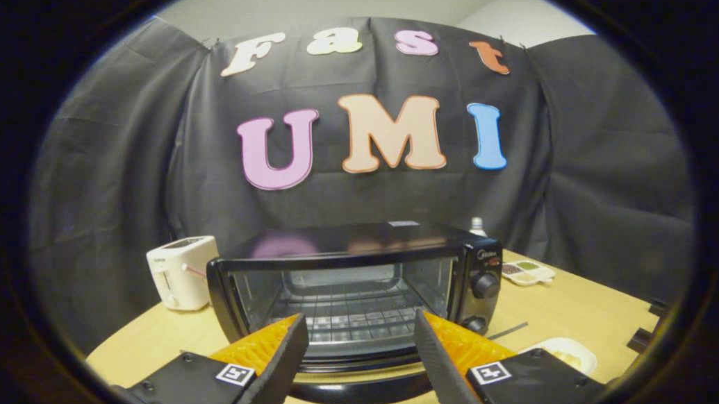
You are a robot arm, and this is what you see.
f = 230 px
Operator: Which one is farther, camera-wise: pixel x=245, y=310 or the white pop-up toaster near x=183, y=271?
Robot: the white pop-up toaster near x=183, y=271
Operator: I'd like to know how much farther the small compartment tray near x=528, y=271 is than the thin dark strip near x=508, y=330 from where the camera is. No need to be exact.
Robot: about 19cm
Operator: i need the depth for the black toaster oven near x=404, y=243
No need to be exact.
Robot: about 24cm
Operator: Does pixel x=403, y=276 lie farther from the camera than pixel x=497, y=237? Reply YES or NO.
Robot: NO
